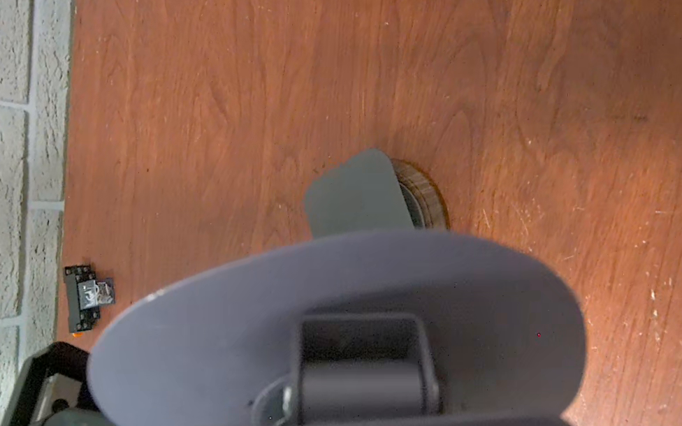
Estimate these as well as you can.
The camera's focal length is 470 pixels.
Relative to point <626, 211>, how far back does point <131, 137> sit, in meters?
Just about 0.265 meters.

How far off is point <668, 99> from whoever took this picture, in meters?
It's roughly 0.219 meters from the lens.

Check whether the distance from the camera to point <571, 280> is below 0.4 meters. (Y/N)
Y

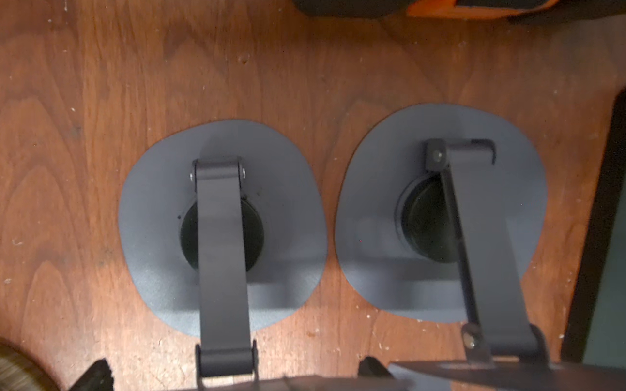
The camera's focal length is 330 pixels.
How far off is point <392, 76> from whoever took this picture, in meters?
It's roughly 0.140 meters from the lens.

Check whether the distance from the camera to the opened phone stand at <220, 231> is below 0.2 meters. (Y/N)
Y

